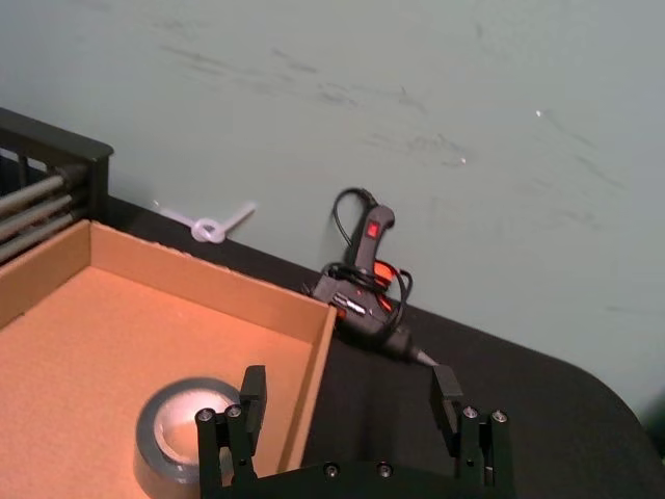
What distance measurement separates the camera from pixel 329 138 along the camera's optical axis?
344 millimetres

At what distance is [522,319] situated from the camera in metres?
0.386

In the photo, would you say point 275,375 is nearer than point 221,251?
Yes

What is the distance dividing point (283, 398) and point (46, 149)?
9.53 inches

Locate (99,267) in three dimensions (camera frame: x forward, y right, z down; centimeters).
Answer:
(32.0, -18.6, 0.9)

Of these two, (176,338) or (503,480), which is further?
(176,338)

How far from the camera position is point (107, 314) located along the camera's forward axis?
286 mm

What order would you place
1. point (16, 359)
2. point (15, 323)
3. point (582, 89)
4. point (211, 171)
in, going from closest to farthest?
point (16, 359)
point (15, 323)
point (582, 89)
point (211, 171)

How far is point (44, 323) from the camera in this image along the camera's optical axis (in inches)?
10.40

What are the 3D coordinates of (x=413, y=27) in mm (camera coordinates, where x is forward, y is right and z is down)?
(296, 57, -166)

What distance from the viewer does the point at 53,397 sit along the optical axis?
22.5cm

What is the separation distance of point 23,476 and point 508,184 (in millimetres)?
358

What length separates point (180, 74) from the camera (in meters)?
0.347

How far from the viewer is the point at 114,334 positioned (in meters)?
0.273

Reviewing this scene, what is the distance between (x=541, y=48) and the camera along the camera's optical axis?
28.5 centimetres

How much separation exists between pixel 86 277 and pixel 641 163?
0.430 meters

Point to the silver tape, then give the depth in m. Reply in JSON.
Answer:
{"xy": [183, 442], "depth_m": 0.221}

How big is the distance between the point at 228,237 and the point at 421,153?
8.03 inches
